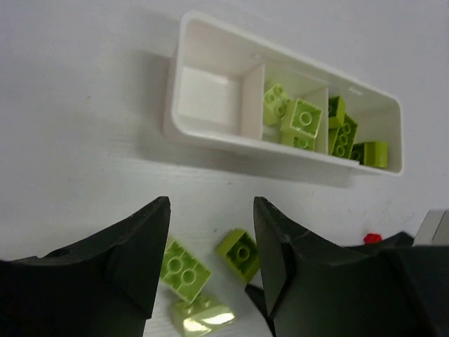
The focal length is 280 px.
A curtain drawn sideways across the camera's view hides the green lego at (x=201, y=317) sooner than the green brick at (x=276, y=100). Was it drawn from the left or right?
Left

Does a band rising from the image's bottom edge touch the lime-green lego at (x=237, y=248) before it touches the green brick at (x=276, y=100)?
Yes

To swap the places of the green lego at (x=201, y=317) and the green brick at (x=276, y=100), which way in the image must the green brick at (x=276, y=100) move, right or left?
Left

